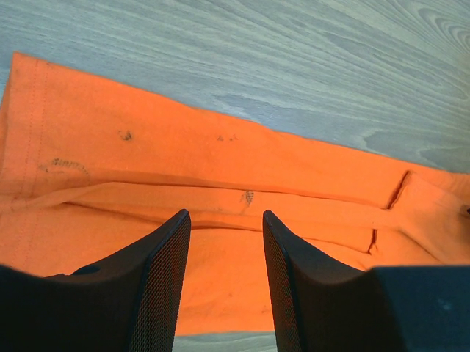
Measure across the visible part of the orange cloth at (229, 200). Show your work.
Physical size ≈ 20.4 cm
Endpoints: (194, 333), (251, 122)
Apparent size = √((251 − 194)² + (333 − 122)²) = 219 px
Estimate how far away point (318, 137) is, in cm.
30.8
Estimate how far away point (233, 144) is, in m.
0.27
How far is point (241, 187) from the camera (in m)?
0.27
